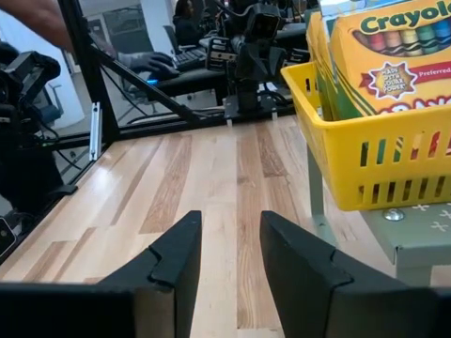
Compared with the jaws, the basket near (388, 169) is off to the right.
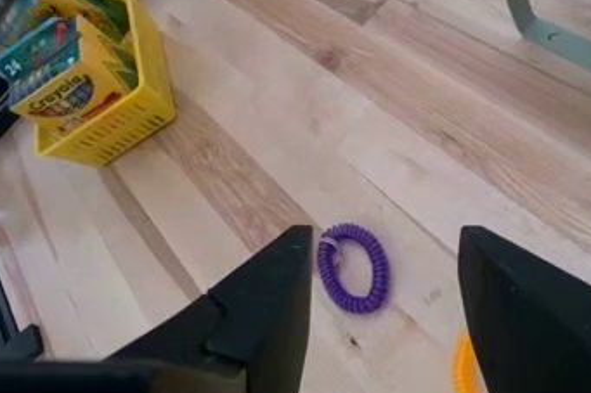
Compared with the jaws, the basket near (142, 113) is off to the left.
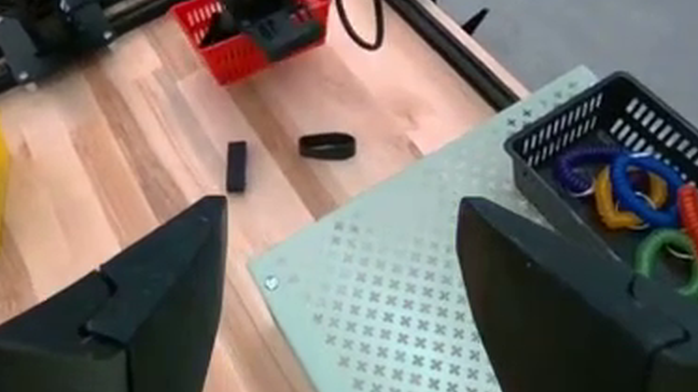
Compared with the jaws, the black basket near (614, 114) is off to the right.
